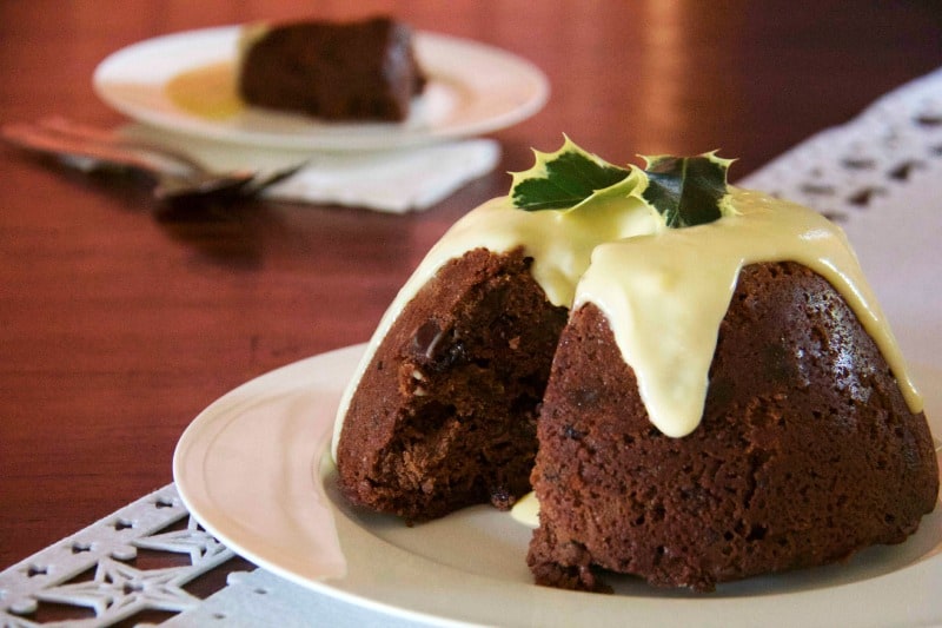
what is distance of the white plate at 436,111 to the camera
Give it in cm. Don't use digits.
Ninety-six centimetres.
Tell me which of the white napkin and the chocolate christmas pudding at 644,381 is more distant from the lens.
The white napkin.
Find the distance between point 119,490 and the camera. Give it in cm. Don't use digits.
Fifty-nine centimetres.
